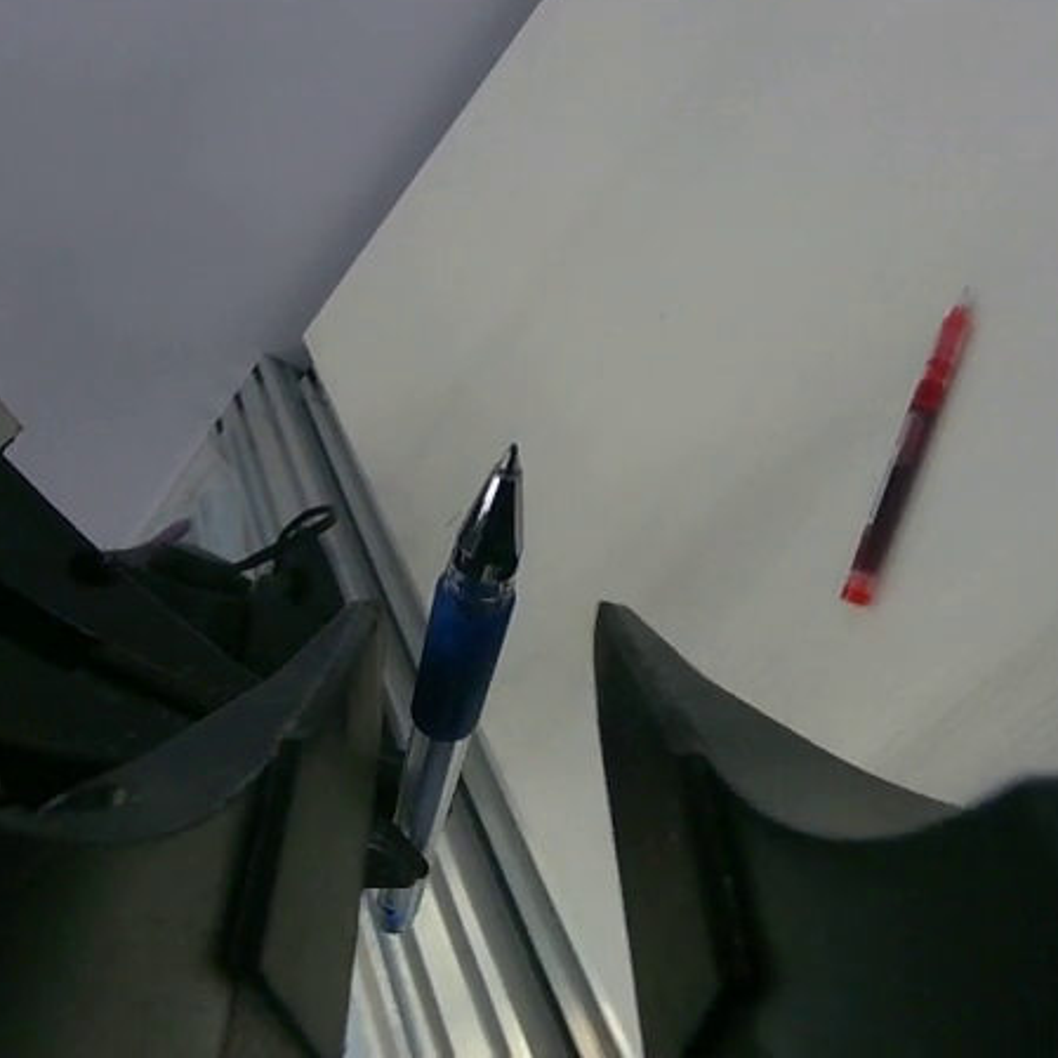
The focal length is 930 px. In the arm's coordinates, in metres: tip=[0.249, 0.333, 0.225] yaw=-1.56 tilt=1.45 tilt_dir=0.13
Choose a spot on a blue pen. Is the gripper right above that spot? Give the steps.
Blue pen: pixel (477, 587)
Going straight down, the gripper lands at: (975, 817)
Gap right in the image ≈ 0.024 m, after correcting for the viewing angle (in raw pixels, the point is left of the landing spot)
Gap up in the image ≈ -0.011 m, after correcting for the viewing angle (in raw pixels, the point is above the landing spot)
Image right, in the arm's axes = (cos(yaw), sin(yaw)) = (cos(-1.56), sin(-1.56)) = (0.011, -1.000)
Image up, in the arm's axes = (-sin(yaw), cos(yaw)) = (1.000, 0.011)
Move = gap right · image right + gap up · image up = 0.024 · (0.011, -1.000) + (-0.011) · (1.000, 0.011) = (-0.011, -0.024) m
New position = tip + move = (0.249, 0.333) + (-0.011, -0.024) = (0.238, 0.309) m
Length of the move = √((-0.011)² + (-0.024)²) = 0.026 m
Lined up (within 0.02 m)? 0.026 ≥ 0.02, so no
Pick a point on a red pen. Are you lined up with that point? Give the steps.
Red pen: pixel (943, 364)
Going straight down, the gripper lands at: (975, 817)
Gap right in the image ≈ 0.033 m, after correcting for the viewing angle (in raw pixels, the point is left of the landing spot)
Gap up in the image ≈ 0.151 m
Image right, in the arm's axes = (cos(yaw), sin(yaw)) = (cos(-1.56), sin(-1.56)) = (0.011, -1.000)
Image up, in the arm's axes = (-sin(yaw), cos(yaw)) = (1.000, 0.011)
Move = gap right · image right + gap up · image up = 0.033 · (0.011, -1.000) + 0.151 · (1.000, 0.011) = (0.151, -0.031) m
New position = tip + move = (0.249, 0.333) + (0.151, -0.031) = (0.400, 0.302) m
Length of the move = √(0.151² + (-0.031)²) = 0.154 m
Lined up (within 0.02 m)? 0.154 ≥ 0.02, so no
